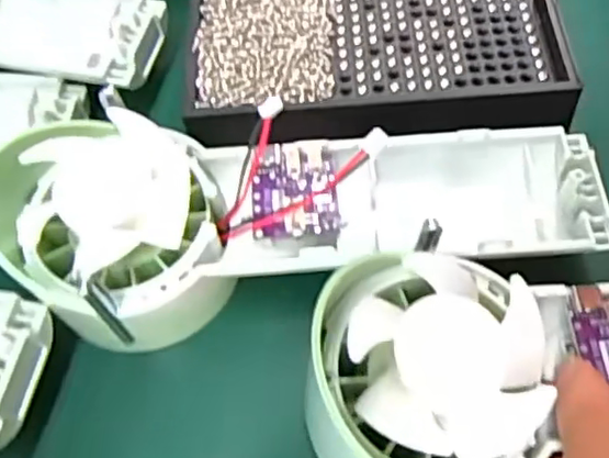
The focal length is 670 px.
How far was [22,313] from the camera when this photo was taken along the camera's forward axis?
195 millimetres

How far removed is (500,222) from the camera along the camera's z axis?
0.694 feet

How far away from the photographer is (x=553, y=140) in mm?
209

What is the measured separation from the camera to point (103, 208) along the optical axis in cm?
18.3

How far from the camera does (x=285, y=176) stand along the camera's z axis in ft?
0.68

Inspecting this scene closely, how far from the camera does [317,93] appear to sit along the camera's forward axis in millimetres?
238

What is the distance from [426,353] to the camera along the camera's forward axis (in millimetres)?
155

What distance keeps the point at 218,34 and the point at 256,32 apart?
0.044ft

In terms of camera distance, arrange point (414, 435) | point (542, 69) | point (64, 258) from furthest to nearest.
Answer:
1. point (542, 69)
2. point (64, 258)
3. point (414, 435)

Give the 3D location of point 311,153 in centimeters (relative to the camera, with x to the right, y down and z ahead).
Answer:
(0.2, -2.4, 21.1)

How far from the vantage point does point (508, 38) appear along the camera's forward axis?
24.6 cm

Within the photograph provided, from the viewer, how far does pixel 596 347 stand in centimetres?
17.5

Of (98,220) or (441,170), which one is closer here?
(98,220)

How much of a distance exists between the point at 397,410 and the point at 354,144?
0.09 metres

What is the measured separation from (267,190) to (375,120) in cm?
4.9

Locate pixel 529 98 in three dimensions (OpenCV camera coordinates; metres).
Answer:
(0.077, -0.044, 0.225)

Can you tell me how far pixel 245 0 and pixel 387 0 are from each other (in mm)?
56

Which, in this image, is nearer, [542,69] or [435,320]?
[435,320]

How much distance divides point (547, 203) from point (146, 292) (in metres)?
0.12

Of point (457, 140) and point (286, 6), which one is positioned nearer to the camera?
point (457, 140)

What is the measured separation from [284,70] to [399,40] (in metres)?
0.05

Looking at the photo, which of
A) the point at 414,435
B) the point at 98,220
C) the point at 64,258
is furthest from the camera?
the point at 64,258

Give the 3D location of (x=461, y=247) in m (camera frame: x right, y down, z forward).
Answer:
(0.049, 0.006, 0.209)
